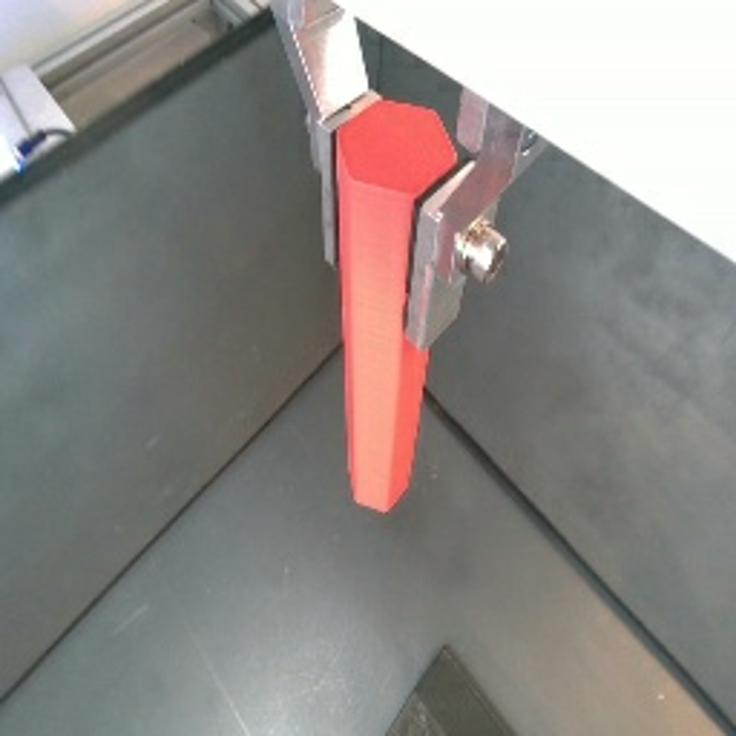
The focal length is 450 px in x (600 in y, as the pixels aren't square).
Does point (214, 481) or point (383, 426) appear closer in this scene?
point (383, 426)

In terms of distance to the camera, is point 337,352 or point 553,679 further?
point 337,352

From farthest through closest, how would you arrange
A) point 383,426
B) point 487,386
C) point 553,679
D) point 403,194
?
point 487,386 > point 553,679 > point 383,426 > point 403,194

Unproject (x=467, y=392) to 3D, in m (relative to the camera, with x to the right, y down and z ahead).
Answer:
(0.096, 0.014, 0.399)

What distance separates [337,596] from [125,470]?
0.18 metres

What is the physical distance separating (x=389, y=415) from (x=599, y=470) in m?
0.24

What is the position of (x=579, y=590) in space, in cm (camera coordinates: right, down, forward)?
(17.7, 13.2, 35.9)

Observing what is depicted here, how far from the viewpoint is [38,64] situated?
0.64 meters

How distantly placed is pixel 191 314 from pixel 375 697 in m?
0.26

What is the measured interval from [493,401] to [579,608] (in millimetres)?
139

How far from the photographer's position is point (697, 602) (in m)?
0.32

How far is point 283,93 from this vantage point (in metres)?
0.38

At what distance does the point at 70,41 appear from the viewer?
66.4 centimetres

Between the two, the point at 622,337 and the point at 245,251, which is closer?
the point at 622,337

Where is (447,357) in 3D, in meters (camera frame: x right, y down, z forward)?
(0.079, -0.009, 0.408)

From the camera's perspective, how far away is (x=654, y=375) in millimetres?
326

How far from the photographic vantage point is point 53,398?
32.2 cm

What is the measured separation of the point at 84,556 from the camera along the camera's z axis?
1.130 feet

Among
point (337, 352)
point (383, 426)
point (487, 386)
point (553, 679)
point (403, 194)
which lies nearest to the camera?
point (403, 194)

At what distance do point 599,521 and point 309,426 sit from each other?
248 mm

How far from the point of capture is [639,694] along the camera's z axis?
0.33 m

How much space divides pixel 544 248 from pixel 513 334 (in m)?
0.06

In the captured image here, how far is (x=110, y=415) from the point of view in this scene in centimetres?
34.3
